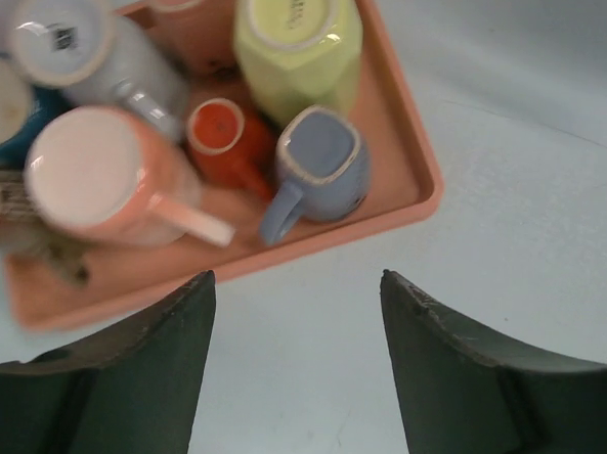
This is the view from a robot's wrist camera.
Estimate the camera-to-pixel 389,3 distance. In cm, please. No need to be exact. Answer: The depth is 34cm.
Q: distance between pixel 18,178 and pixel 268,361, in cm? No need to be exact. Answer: About 22cm apart.
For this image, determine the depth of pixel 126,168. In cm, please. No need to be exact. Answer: Its depth is about 24cm.
